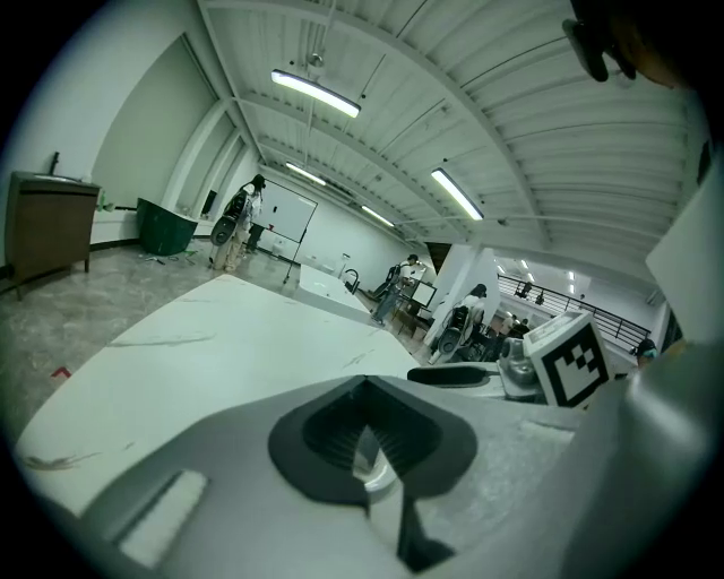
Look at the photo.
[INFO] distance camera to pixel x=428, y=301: 11 feet
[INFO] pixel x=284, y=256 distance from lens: 15 feet
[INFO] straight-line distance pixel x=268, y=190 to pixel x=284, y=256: 7 feet
